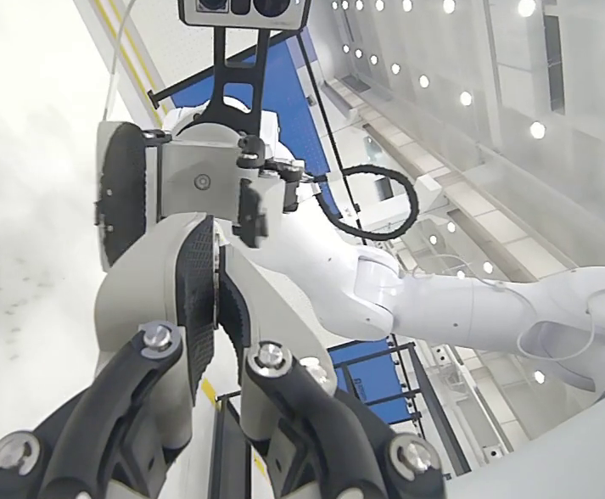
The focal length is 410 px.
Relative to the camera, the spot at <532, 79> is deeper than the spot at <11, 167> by 6.0 meters.
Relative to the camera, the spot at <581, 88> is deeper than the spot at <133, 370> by 5.8 meters.
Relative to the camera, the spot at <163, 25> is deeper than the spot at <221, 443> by 0.4 meters.
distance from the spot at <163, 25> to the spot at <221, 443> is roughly 2.8 meters
